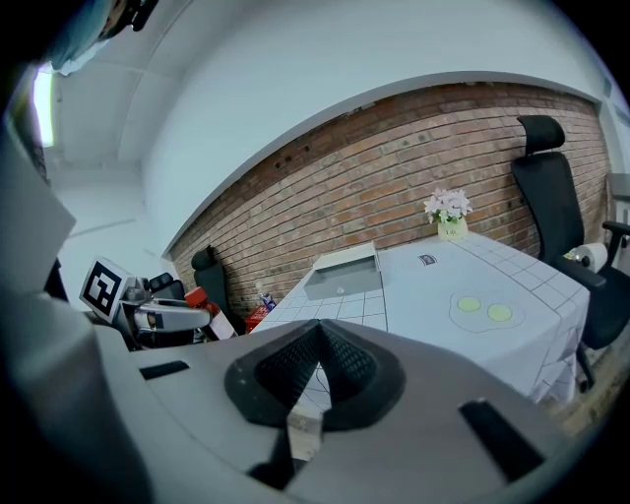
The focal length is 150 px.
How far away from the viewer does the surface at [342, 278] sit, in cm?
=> 57.2
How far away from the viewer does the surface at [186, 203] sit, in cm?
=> 98.7
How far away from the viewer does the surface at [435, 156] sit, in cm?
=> 50.5
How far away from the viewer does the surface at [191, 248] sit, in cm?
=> 139.8
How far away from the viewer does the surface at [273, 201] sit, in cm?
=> 85.4
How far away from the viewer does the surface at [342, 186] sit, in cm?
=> 69.6
